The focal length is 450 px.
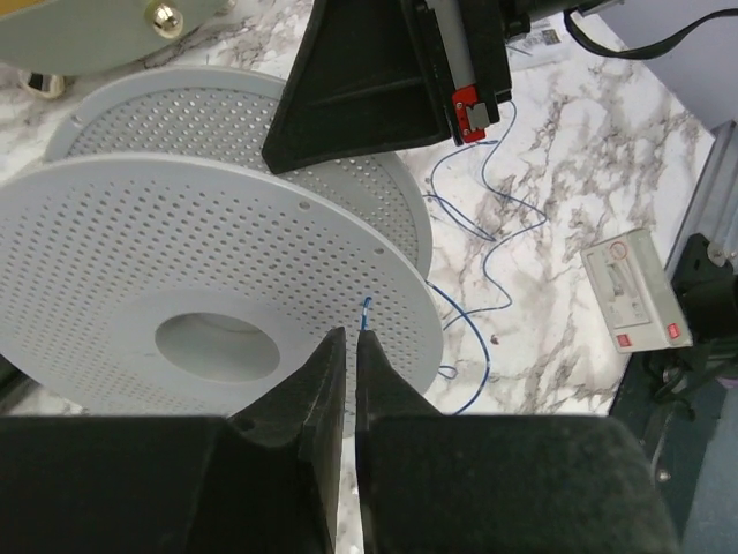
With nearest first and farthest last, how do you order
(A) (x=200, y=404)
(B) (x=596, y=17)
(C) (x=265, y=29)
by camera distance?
(A) (x=200, y=404)
(C) (x=265, y=29)
(B) (x=596, y=17)

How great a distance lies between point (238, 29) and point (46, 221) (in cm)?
30.4

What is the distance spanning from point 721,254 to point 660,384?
20.0cm

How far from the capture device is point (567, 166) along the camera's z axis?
19.15 inches

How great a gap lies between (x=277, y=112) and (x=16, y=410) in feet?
0.799

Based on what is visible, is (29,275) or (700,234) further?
(700,234)

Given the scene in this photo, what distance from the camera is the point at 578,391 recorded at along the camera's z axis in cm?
42.3

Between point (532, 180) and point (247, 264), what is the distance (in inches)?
15.10

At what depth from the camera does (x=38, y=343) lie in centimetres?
18.3

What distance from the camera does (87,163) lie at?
129 mm

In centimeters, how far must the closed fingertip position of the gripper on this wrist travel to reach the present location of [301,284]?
2.9

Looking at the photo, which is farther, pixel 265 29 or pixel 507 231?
pixel 507 231

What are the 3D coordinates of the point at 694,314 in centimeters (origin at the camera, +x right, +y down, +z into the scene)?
(34.0, 3.4, 47.3)

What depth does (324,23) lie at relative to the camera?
0.151 metres

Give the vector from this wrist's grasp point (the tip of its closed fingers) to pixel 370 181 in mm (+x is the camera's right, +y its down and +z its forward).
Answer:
(6, -65, 60)

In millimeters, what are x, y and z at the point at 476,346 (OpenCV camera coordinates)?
(90, 56, 394)

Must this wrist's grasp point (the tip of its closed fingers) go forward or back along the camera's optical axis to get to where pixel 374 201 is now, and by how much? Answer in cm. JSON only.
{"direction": "forward", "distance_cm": 6.7}

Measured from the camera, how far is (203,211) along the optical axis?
13.9 centimetres

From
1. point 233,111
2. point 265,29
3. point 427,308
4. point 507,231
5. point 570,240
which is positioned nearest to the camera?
point 427,308

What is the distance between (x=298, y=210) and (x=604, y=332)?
0.412 meters

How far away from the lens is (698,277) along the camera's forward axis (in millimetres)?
512

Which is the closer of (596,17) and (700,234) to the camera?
(700,234)

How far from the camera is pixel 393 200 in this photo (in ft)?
0.709

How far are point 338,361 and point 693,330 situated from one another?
0.506 m

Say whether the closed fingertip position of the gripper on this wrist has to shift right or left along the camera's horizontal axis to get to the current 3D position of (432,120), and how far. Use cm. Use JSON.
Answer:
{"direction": "right", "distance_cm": 2.9}

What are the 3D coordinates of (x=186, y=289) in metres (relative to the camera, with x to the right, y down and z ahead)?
(-0.068, 0.002, 0.164)

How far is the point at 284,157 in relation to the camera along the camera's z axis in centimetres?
19.1
